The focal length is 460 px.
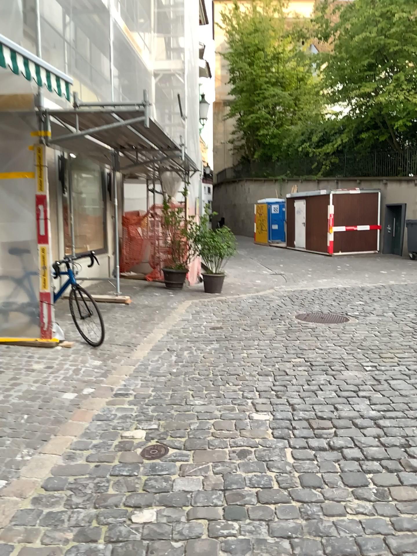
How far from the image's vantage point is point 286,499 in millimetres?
2340

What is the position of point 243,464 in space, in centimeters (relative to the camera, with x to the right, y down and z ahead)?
(20, 109, 267)

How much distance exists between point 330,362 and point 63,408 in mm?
2467

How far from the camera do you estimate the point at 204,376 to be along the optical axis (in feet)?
13.5

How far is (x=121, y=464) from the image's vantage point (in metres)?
2.68

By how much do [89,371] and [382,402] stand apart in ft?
8.10

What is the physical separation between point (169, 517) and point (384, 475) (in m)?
1.19

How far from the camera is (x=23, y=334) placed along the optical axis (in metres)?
4.93

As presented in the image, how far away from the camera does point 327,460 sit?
2.70 m

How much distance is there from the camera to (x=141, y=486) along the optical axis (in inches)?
97.0

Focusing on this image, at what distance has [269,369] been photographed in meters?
4.27

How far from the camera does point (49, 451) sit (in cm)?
282

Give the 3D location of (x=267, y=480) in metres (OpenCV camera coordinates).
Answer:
(0.31, 1.11, 2.51)

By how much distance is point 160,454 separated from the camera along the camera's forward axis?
2.80m

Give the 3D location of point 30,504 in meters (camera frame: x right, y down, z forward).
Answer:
(-0.90, 1.15, 2.33)
